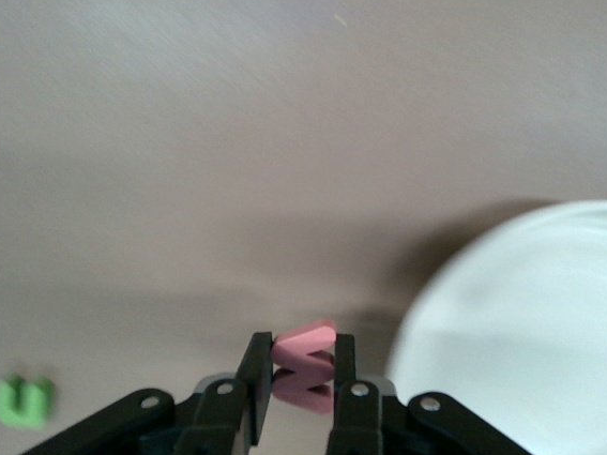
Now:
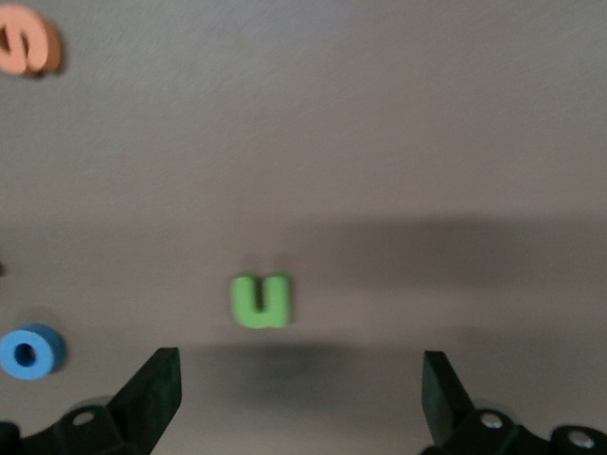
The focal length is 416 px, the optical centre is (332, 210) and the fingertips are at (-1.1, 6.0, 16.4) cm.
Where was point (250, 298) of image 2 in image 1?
[9, 400]
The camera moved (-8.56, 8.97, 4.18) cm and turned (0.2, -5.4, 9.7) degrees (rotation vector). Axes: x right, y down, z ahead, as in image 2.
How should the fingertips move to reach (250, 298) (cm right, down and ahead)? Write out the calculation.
Match in image 1: (9, 400)
Lens distortion: small
Corrected for the turn = (9, 400) rotated by (-0.2, 5.4, -9.7) degrees = (101, 436)
Disparity in x = 101 − 250 = -149 px
Pixels from centre = 101 − 332 = -231 px
Depth = (focal length × move right − pixels from centre × move ahead) ÷ disparity = (416 × (-8.56) − (-231) × 4.18) ÷ (-149) = (-3560.96 − (-965.58)) ÷ (-149) = -2595.38 ÷ (-149) = 17.4 cm
Right of the camera = (x − centre x) × depth ÷ focal length = (250 − 332) × 17.4 ÷ 416 = -3.4 cm
Down from the camera = (y − centre y) × depth ÷ focal length = (298 − 210) × 17.4 ÷ 416 = 3.7 cm
Offset = (right, down, depth) − fingertips = (-3.4, 3.7, 17.4) − (-1.1, 6.0, 16.4) = (-2.3, -2.3, 1.0) cm
If I closed now, would that point be between the fingertips? no
